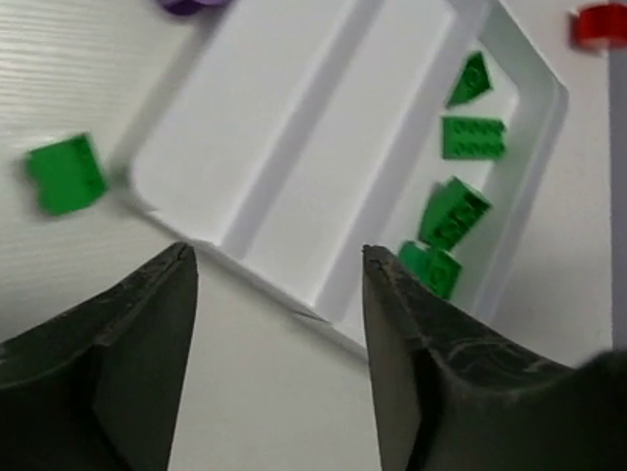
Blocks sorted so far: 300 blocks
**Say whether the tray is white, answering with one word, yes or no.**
Yes

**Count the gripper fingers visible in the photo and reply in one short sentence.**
There are two gripper fingers visible.

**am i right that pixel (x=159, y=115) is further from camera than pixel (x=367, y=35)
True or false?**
False

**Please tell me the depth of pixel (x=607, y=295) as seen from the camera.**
635 mm

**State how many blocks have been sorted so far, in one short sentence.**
So far, 300 blocks have been sorted.

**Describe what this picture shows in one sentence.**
A dark two-fingered gripper is held over a pale surface with a white divided tray, green toy blocks inside and outside it, and parts of a purple object and a red object at the edges.

